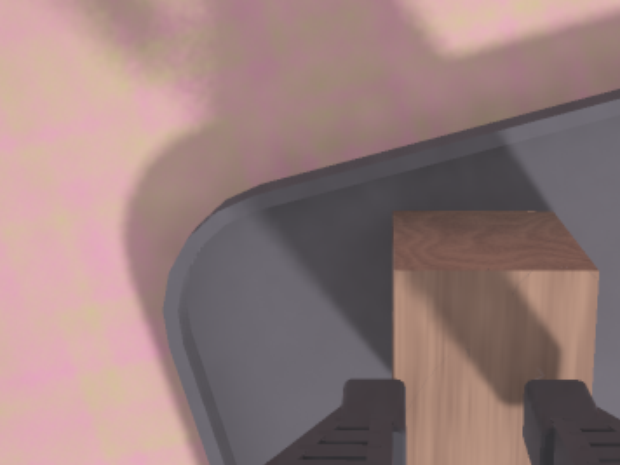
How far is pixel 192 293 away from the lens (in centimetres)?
17.9

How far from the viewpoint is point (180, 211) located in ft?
0.584

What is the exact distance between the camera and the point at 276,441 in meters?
0.186

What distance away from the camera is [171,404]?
0.190 meters

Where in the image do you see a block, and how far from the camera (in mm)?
[485, 330], 136 mm

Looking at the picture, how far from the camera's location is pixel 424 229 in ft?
0.518

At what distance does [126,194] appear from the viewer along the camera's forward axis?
178mm

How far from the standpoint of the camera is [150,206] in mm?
178

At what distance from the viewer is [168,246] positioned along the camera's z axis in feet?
0.591
